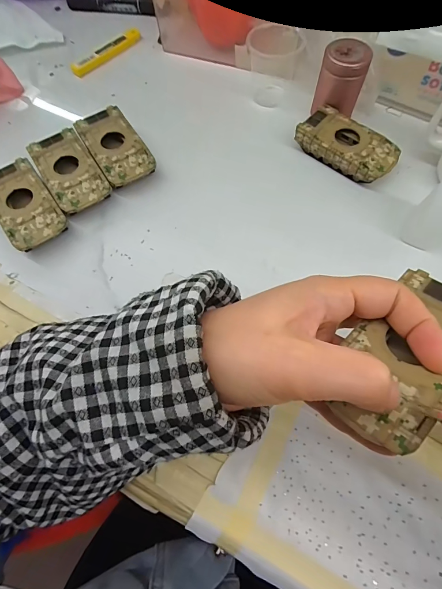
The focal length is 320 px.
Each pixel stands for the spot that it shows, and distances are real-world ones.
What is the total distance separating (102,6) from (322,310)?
0.542 metres

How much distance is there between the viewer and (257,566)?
0.208 m

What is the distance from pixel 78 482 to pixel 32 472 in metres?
0.025

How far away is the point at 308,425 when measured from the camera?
0.238m

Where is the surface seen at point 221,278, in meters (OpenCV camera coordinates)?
(0.000, -0.009, 0.177)

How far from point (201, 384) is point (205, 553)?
0.290 meters

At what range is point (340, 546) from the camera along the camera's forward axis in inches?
8.21

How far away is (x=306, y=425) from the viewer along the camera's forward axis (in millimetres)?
238

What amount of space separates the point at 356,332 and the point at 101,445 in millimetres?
133

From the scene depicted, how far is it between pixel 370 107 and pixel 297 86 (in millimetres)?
87

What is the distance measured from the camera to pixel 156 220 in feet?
1.027

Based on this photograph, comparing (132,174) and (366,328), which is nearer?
(366,328)

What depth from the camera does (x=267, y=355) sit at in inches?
4.90

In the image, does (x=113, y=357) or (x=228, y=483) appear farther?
(x=228, y=483)

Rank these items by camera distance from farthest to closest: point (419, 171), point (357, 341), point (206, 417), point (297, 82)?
point (297, 82) > point (419, 171) > point (357, 341) > point (206, 417)

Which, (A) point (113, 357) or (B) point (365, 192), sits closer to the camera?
(A) point (113, 357)

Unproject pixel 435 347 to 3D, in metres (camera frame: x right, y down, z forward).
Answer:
(0.097, 0.024, 0.146)

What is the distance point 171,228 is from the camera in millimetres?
310

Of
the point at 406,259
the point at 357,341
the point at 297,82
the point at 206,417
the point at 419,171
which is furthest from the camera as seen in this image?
the point at 297,82

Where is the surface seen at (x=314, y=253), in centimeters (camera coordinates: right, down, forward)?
(8.9, -3.9, 31.0)

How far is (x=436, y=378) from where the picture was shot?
148 mm

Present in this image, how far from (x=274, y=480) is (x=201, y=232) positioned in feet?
0.688

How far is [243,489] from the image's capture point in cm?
22.1
